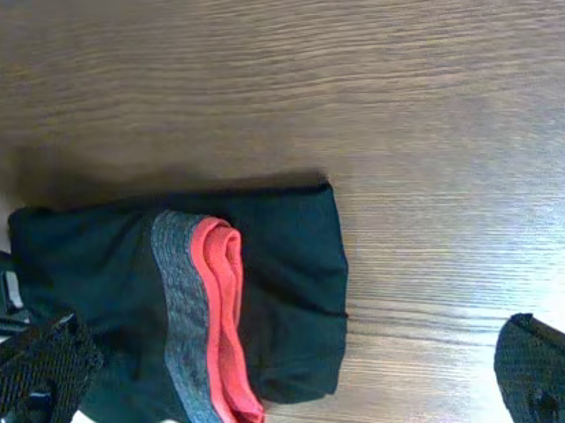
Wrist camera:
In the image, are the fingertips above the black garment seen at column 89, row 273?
No.
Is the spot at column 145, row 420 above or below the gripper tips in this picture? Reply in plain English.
The spot at column 145, row 420 appears below the gripper tips in the picture.
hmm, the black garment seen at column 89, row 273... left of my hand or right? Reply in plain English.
Compared with the jaws, the black garment seen at column 89, row 273 is off to the left.
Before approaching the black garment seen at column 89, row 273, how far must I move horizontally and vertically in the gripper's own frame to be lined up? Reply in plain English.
The alignment correction needed for the black garment seen at column 89, row 273 in the gripper's frame is 14.6 centimetres to the left and 12.5 centimetres down.
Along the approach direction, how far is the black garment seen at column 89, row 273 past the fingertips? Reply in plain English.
The forward distance from the fingertips along the gripper's pointing direction to the black garment seen at column 89, row 273 is 18.7 centimetres.
